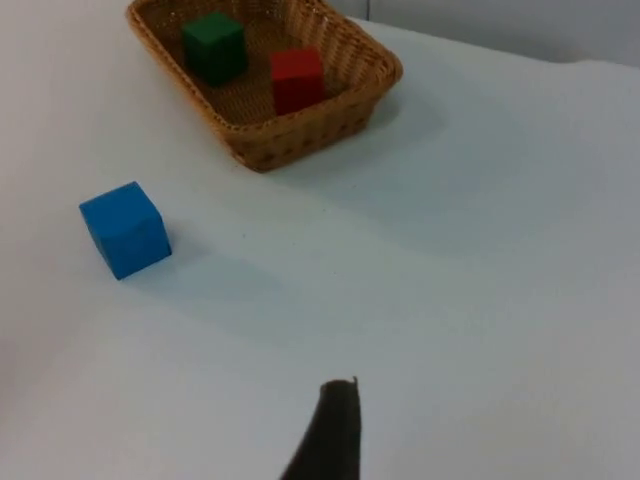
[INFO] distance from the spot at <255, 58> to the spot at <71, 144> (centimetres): 22.3
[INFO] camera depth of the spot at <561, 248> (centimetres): 51.2
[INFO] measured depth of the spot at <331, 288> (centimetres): 49.0
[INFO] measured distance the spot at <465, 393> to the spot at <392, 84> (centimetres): 29.0
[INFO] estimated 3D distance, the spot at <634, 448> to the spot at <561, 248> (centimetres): 17.4
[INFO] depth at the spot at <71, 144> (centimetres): 61.7
